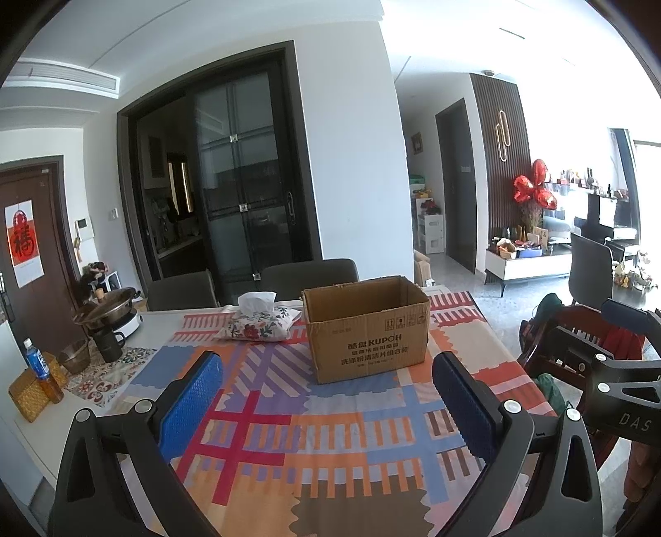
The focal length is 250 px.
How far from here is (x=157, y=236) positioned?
2.510 m

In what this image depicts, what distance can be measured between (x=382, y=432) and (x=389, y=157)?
4.855ft

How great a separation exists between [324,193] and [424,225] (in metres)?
2.570

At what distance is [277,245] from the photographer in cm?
172.7

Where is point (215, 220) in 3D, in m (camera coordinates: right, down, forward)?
(-0.802, -0.436, 1.670)

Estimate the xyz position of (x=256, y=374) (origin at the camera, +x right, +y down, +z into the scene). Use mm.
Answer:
(-160, 210, 529)

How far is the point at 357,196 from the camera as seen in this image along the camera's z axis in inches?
58.63

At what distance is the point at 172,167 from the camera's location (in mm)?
2997

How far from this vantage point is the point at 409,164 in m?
4.380

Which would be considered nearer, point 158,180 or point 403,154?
point 403,154

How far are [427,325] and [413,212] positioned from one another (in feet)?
12.745

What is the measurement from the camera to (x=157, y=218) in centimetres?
253.1

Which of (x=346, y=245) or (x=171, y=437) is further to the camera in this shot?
(x=346, y=245)

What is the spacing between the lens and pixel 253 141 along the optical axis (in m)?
1.471

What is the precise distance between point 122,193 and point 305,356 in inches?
80.64

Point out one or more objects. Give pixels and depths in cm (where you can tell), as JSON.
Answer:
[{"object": "dark mug", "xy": [108, 345]}, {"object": "bottle", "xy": [37, 366]}, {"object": "open brown cardboard box", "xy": [367, 331], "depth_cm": 44.1}, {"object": "patterned tablecloth", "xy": [331, 430], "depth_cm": 37.2}, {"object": "woven basket", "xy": [29, 393]}, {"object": "cooker", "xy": [110, 312], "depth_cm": 64.0}]

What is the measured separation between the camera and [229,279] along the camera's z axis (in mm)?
1836

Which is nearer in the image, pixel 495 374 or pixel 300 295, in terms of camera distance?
pixel 495 374
